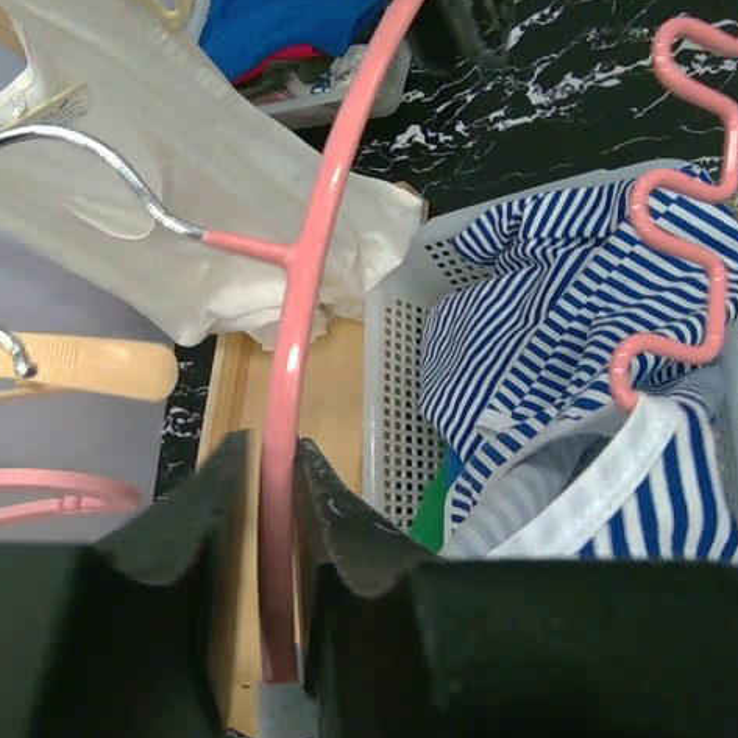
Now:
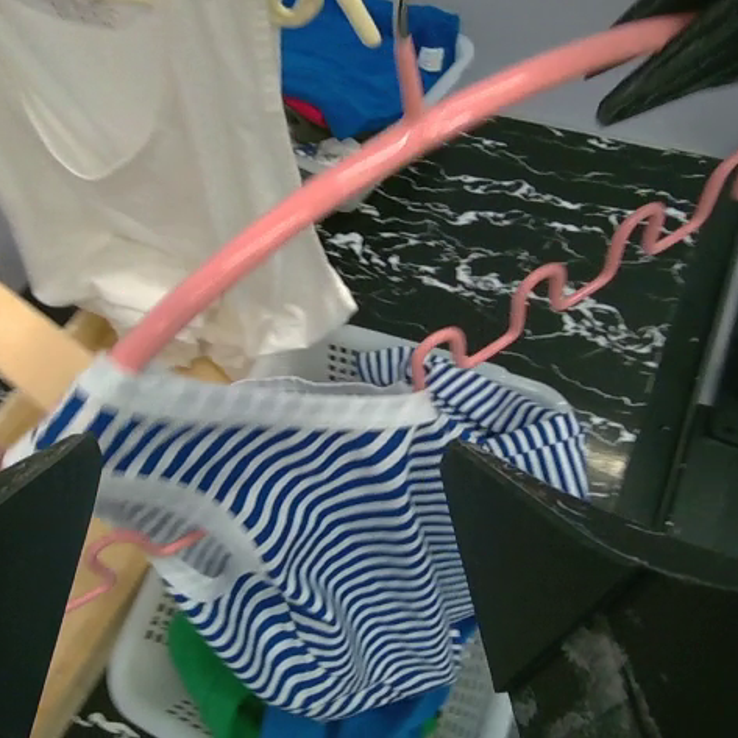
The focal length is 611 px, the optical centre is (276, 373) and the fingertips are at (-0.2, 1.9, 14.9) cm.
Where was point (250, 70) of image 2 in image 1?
[184, 78]
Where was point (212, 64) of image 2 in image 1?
[154, 94]
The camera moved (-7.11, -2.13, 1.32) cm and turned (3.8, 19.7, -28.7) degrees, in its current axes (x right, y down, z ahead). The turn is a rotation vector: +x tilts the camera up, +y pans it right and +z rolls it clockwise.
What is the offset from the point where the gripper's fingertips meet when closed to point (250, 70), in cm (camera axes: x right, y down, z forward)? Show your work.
Same point in image 1: (184, 78)
Lens distortion: small
Corrected for the turn = (184, 78) rotated by (-3.8, -19.7, 28.7) degrees = (123, 46)
Disparity in x = 123 − 250 = -127 px
Pixels from centre = 123 − 276 = -153 px
Depth = (focal length × move right − pixels from centre × move ahead) / disparity = (611 × (-7.11) − (-153) × 1.32) / (-127) = (-4344.21 − (-201.96)) / (-127) = -4142.25 / (-127) = 32.6 cm
Right of the camera = (x − centre x) × depth / focal length = (250 − 276) × 32.6 / 611 = -1.4 cm
Down from the camera = (y − centre y) × depth / focal length = (70 − 373) × 32.6 / 611 = -16.2 cm
From the fingertips = (right, down, depth) − fingertips = (-1.4, -16.2, 32.6) − (-0.2, 1.9, 14.9) = (-1.2, -18.1, 17.7) cm
If I closed now, would that point be between the fingertips? no
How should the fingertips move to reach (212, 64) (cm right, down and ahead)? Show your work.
Same point in image 1: (154, 94)
Lens distortion: small
Corrected for the turn = (154, 94) rotated by (-3.8, -19.7, 28.7) degrees = (87, 39)
Disparity in x = 87 − 212 = -125 px
Pixels from centre = 87 − 276 = -189 px
Depth = (focal length × move right − pixels from centre × move ahead) / disparity = (611 × (-7.11) − (-189) × 1.32) / (-125) = (-4344.21 − (-249.48)) / (-125) = -4094.73 / (-125) = 32.8 cm
Right of the camera ≈ -3.5 cm
Down from the camera ≈ -16.8 cm
From the fingertips = (right, down, depth) − fingertips = (-3.5, -16.8, 32.8) − (-0.2, 1.9, 14.9) = (-3.3, -18.7, 17.9) cm
If I closed now, would that point be between the fingertips? no
